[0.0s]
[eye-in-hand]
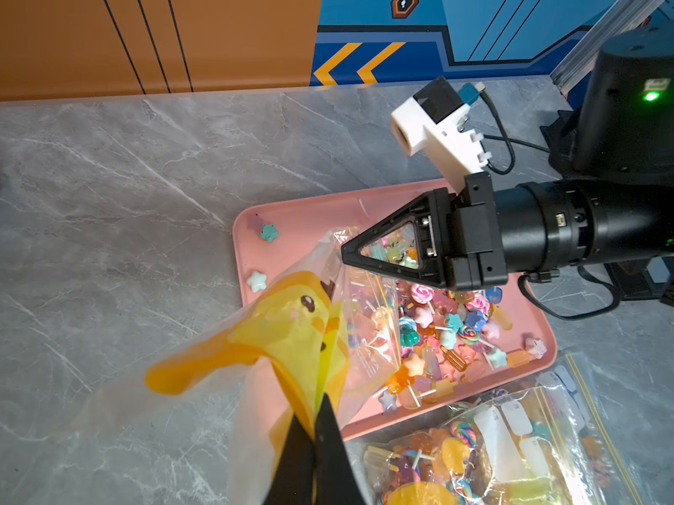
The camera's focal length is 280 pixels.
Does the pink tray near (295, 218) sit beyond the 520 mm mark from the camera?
no
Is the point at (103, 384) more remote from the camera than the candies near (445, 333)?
no
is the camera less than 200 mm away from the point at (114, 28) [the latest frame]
no
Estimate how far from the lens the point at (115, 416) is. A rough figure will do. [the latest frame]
about 262 mm
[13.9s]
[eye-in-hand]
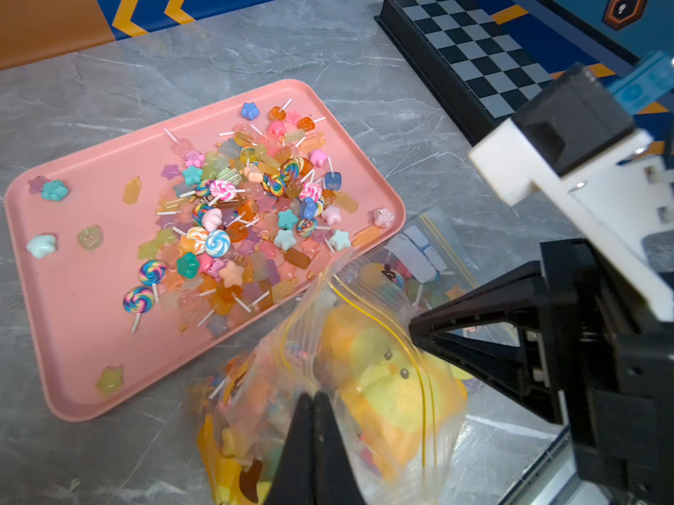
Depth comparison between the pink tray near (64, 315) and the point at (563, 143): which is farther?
the pink tray near (64, 315)
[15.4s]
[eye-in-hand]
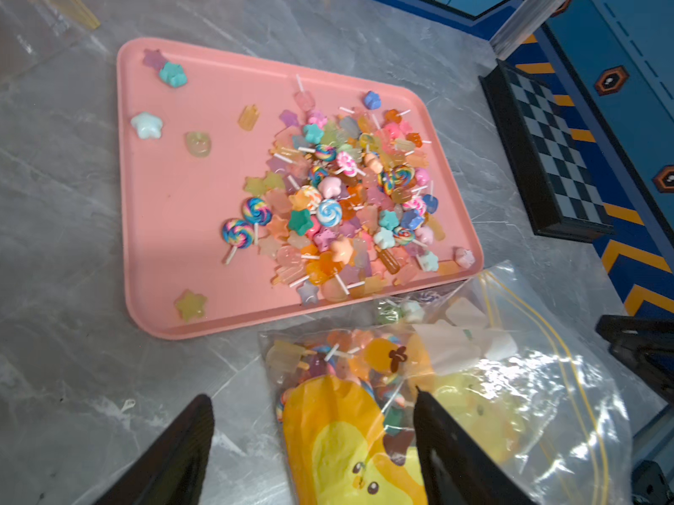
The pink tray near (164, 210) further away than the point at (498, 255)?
no
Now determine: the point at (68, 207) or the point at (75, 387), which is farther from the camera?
the point at (68, 207)
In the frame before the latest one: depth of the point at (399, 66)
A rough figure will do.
about 470 mm
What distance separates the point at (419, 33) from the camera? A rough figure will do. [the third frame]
about 525 mm
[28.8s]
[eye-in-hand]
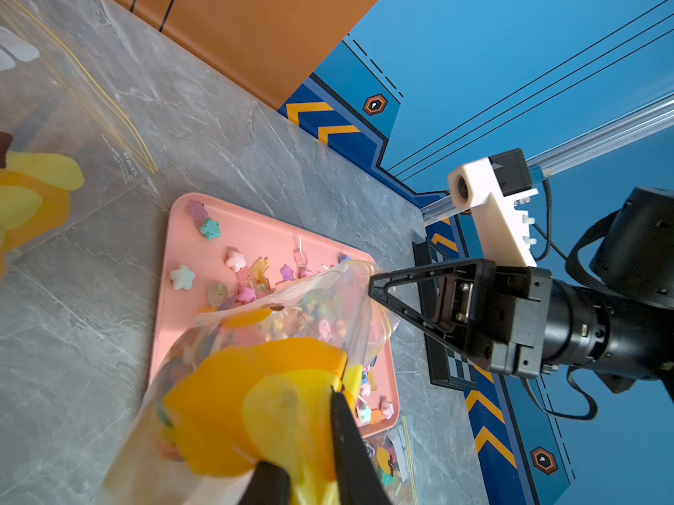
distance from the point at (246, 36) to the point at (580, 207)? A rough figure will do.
about 771 mm
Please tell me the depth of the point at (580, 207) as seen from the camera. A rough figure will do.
about 694 mm
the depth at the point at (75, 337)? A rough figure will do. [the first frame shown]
about 276 mm
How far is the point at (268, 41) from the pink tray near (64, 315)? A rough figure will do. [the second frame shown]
about 455 mm
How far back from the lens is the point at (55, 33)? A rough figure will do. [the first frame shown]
about 327 mm
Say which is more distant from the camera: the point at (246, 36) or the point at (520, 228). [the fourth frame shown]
the point at (246, 36)
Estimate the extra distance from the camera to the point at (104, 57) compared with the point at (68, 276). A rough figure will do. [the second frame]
about 129 mm
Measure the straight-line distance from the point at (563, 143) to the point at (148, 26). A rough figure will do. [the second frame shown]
about 607 mm
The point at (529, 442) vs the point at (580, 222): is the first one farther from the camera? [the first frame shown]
yes
